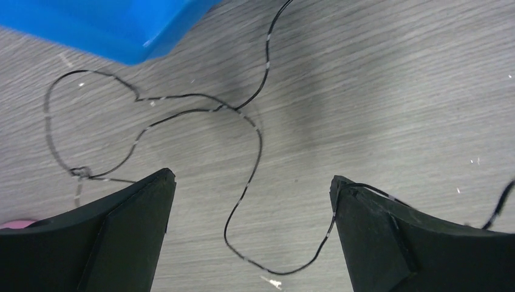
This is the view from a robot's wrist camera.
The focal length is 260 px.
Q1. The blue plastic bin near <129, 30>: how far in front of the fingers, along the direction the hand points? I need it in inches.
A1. 0.7 inches

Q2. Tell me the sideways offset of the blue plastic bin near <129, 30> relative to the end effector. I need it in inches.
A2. left 1.8 inches

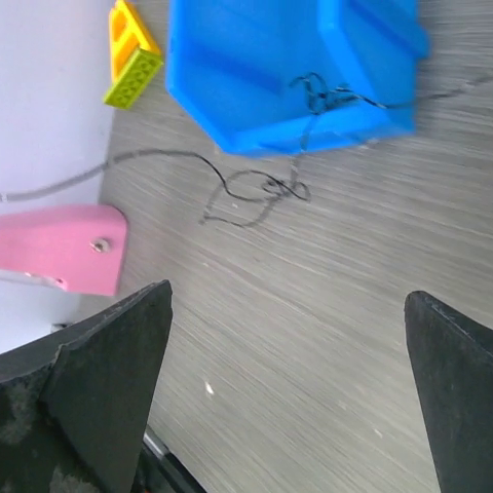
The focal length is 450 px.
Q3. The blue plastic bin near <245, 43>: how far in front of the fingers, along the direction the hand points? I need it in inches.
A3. 10.9 inches

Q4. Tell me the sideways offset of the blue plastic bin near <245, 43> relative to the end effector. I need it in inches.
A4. left 1.5 inches

